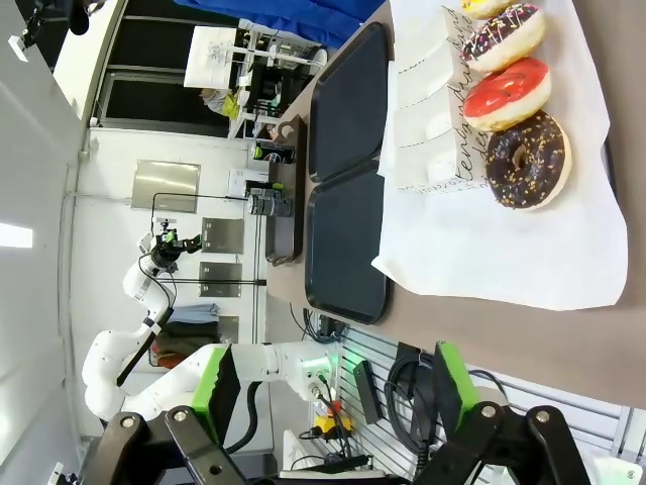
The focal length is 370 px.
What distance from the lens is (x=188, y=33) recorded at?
397.5cm

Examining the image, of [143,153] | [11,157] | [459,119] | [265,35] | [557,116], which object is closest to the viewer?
[557,116]

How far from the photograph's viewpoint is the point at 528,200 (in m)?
0.28

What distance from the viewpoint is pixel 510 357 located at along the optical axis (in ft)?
1.07

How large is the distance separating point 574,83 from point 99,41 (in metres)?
4.66

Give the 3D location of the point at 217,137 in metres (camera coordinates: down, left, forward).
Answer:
(-1.396, 1.204, 4.180)

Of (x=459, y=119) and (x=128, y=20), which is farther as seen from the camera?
(x=128, y=20)

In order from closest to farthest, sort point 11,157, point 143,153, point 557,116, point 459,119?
point 557,116
point 459,119
point 11,157
point 143,153

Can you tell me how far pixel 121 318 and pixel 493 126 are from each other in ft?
14.33

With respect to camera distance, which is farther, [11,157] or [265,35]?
[265,35]

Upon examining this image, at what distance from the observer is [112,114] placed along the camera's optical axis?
3.75 m

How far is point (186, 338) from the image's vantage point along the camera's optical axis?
13.359ft

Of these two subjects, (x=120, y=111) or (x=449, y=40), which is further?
(x=120, y=111)

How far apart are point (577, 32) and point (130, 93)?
15.487ft

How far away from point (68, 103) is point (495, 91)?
4.08 meters

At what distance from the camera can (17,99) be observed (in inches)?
79.70

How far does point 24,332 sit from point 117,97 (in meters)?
2.90

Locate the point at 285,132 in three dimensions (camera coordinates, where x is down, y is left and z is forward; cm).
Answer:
(-35.5, 9.5, 103.9)

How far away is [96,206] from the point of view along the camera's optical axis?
146.32 inches

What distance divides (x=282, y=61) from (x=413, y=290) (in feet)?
10.40

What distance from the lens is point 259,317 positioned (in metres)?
4.36

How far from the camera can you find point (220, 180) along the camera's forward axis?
165.54 inches

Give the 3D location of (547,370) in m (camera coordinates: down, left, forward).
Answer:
(0.107, -0.212, 0.283)
